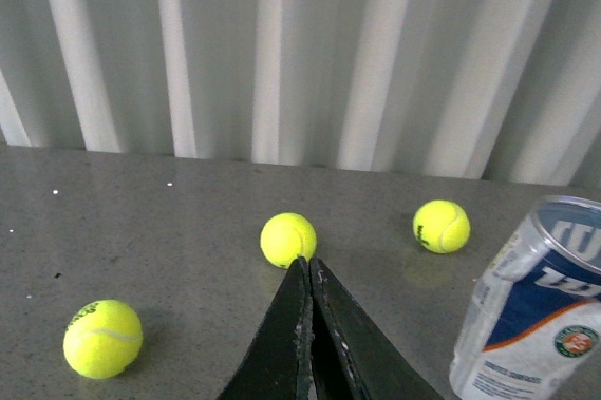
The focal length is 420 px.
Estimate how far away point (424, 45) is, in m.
0.61
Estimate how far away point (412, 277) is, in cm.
52.4
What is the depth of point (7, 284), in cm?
48.1
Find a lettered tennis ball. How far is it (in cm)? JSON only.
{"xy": [105, 336], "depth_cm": 36.2}
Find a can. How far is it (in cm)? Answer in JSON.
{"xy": [531, 325], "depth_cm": 30.5}
